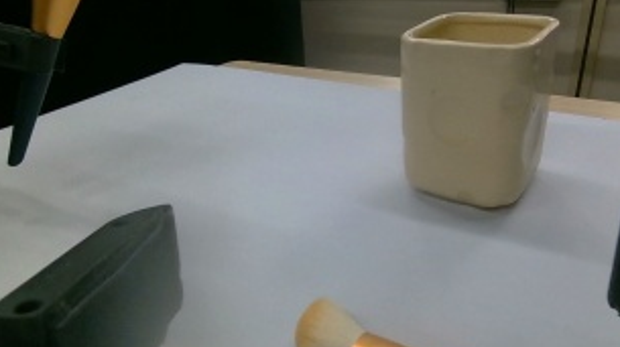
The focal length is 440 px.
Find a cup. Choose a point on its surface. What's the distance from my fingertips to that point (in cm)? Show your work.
Where the fingertips would meet: at (387, 215), depth ≈ 11.2 cm
Cup: at (478, 55), depth ≈ 23.9 cm
Ahead = object depth - fingertip depth = 23.9 - 11.2 = 12.7 cm
Right of the fingertips ≈ 5.9 cm
Down from the fingertips ≈ -7.9 cm
Distance = sqrt(ahead^2 + right^2 + down^2) = sqrt(12.7^2 + 5.9^2 + (-7.9)^2) = 16.1 cm
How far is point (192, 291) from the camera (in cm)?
25.1
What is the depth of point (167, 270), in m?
0.082
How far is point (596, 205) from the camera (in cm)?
28.7
